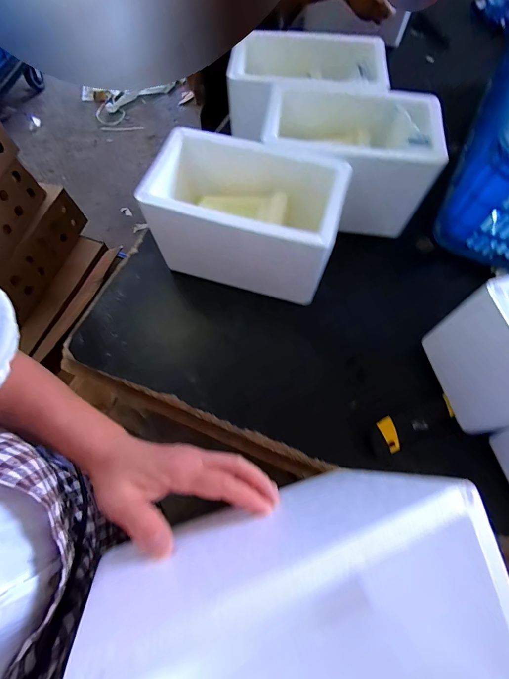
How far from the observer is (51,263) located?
1018 mm

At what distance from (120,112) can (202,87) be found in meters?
1.362

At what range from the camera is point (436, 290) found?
0.492 metres

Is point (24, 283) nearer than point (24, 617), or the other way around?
point (24, 617)

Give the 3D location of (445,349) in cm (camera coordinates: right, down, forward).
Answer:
(24.6, 1.3, 39.9)

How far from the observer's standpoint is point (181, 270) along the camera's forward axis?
52.4cm

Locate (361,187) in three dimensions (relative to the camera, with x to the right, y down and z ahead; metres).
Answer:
(0.160, -0.228, 0.466)

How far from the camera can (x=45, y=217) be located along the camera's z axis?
0.985 metres

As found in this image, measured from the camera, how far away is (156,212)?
0.405 metres

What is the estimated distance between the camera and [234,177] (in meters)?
0.463

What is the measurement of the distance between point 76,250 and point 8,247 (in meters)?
0.203

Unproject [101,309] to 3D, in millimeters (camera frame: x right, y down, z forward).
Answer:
(-247, -49, 501)

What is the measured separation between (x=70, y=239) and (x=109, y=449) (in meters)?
1.033

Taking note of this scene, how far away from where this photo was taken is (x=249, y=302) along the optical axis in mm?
516

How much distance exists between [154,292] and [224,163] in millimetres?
228

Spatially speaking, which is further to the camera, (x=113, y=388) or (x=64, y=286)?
(x=64, y=286)

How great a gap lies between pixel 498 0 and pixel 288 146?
37.03 inches

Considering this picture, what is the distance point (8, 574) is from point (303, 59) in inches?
30.76

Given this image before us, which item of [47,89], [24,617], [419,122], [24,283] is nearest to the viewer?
[24,617]

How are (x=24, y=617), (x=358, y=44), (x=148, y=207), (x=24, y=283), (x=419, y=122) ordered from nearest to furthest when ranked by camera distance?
(x=24, y=617) → (x=148, y=207) → (x=419, y=122) → (x=358, y=44) → (x=24, y=283)

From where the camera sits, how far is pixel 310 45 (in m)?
0.547

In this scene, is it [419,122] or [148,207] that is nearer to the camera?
[148,207]

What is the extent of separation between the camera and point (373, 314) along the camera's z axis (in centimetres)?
49.8
